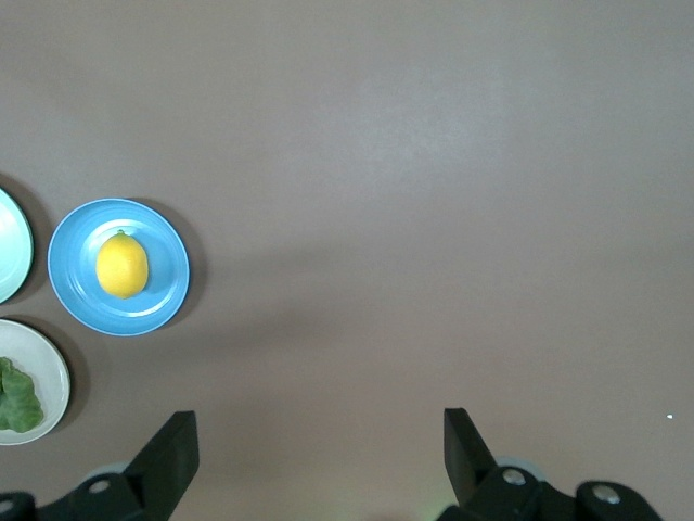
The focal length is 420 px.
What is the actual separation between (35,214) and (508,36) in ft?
2.309

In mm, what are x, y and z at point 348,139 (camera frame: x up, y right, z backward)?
(170, -2, -581)

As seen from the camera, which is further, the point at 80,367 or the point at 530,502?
the point at 80,367

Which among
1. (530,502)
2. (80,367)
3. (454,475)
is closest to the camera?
(530,502)

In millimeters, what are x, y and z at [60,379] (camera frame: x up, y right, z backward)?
(-176, -435, -625)

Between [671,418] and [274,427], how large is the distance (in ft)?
2.055

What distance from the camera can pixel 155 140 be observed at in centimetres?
57.9

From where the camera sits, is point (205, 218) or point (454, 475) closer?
point (454, 475)

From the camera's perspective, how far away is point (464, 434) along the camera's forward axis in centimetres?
12.7

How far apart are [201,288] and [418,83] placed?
0.422 metres

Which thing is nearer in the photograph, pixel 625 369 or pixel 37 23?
pixel 37 23

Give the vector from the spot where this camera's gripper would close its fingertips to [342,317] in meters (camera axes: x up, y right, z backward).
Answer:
(-0.022, -0.001, -0.461)

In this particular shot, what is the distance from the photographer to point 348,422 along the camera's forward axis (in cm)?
65.4

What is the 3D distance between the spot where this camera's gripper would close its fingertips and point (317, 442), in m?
0.546

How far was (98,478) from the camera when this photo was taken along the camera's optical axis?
10.4 cm

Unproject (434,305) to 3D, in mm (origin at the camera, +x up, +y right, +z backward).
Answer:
(-64, 125, -623)

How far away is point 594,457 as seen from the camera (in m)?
0.668

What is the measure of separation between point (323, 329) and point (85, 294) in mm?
349

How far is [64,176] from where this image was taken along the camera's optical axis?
586 millimetres

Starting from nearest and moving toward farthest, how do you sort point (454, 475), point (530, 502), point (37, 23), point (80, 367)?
point (530, 502)
point (454, 475)
point (37, 23)
point (80, 367)

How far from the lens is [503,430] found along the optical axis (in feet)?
2.160

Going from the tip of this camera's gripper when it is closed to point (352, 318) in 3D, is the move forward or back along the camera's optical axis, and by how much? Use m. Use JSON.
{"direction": "forward", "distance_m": 0.461}

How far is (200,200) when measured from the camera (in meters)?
0.594

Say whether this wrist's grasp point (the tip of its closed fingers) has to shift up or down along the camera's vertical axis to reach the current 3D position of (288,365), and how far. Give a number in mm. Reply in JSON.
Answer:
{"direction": "down", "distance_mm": 96}

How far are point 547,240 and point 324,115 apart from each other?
364 millimetres

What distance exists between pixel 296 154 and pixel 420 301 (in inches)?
10.85

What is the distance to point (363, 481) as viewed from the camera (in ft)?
2.204
